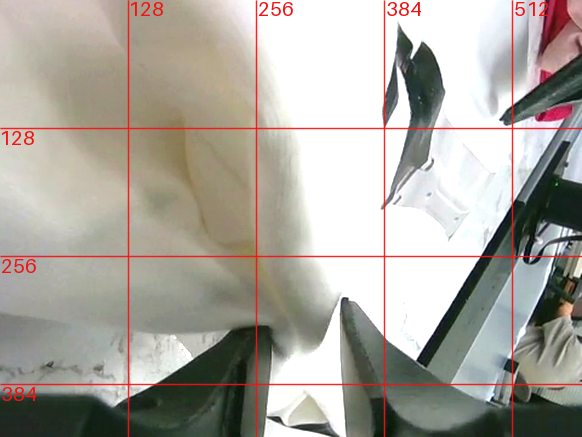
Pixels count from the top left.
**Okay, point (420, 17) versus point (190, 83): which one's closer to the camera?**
Point (190, 83)

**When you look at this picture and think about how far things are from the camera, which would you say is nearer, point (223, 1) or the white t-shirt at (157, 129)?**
Point (223, 1)

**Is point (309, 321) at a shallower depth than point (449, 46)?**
Yes

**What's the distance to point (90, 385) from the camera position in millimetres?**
134 mm

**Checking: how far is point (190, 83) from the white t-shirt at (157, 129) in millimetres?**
15 mm

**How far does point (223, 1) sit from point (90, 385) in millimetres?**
108 mm

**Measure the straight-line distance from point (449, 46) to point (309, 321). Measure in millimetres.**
154 mm

